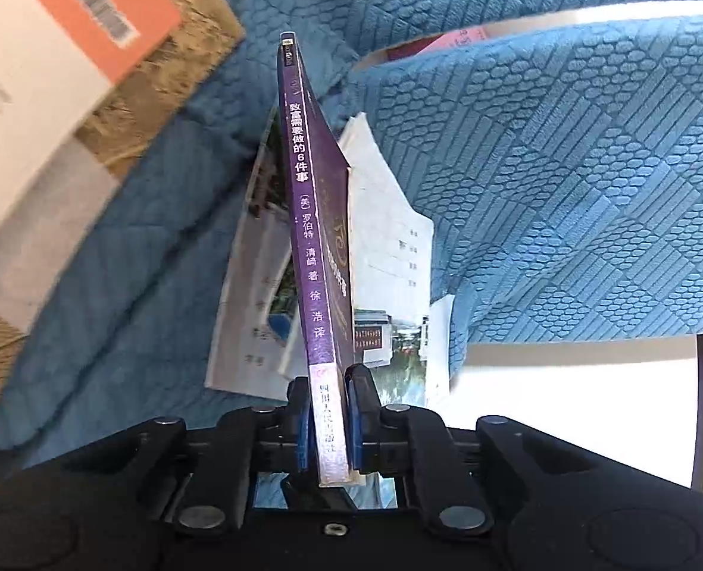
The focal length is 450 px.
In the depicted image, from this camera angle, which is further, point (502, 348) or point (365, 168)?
point (502, 348)

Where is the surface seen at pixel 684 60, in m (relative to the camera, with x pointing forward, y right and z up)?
(0.226, 0.249, 0.164)

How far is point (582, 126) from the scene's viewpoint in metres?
0.305

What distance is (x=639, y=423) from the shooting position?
1.520 ft

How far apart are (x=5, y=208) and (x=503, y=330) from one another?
1.643ft

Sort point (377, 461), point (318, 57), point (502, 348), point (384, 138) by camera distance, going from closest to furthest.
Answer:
point (377, 461), point (318, 57), point (384, 138), point (502, 348)

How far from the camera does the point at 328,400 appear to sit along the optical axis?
0.124 meters

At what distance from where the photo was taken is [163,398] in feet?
0.670

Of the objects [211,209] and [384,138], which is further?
[384,138]

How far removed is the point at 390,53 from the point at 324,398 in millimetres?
315

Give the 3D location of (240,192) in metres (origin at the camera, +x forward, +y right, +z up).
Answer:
(0.247, -0.064, 0.054)

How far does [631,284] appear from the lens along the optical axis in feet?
1.307

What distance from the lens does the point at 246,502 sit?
6.4 centimetres

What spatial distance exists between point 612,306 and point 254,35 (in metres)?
0.431

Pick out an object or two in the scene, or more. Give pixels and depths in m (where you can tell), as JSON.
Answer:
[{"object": "thin purple book", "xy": [312, 239]}, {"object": "blue cushion", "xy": [605, 173], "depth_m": 0.330}, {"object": "dark metal leg", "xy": [702, 411], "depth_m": 0.426}]

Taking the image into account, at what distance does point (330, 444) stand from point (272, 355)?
0.512 feet

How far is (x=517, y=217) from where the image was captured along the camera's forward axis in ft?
1.300

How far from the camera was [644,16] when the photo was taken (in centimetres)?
23.1
